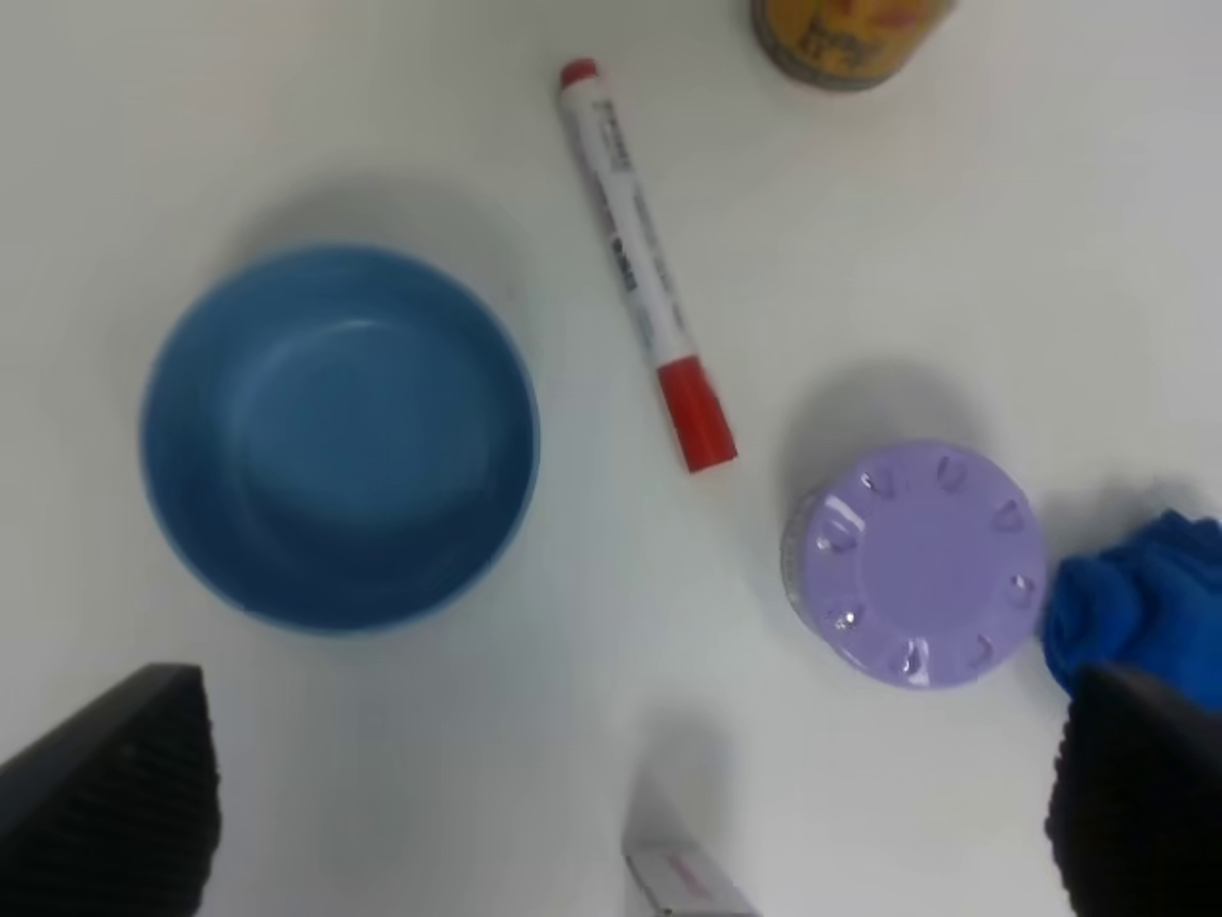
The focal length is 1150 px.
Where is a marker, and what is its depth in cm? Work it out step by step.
Location: (707, 440)
Opposite edges: (570, 63), (714, 466)
Apparent size = sqrt((714 - 570)^2 + (466 - 63)^2) = 428 px
Real size: about 14.0 cm
Distance from the camera = focal length * real size / apparent size = 1150 * 14.0 / 428 = 37.6 cm
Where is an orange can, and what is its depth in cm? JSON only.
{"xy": [829, 42], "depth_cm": 36.2}
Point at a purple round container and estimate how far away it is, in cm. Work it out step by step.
Location: (913, 562)
Opposite edges: (823, 635), (1024, 496)
Apparent size = sqrt((1024 - 823)^2 + (635 - 496)^2) = 244 px
Real size: about 7.6 cm
Distance from the camera = focal length * real size / apparent size = 1150 * 7.6 / 244 = 35.8 cm
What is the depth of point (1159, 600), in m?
0.37
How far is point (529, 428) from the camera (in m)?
0.34
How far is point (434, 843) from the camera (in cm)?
36.8
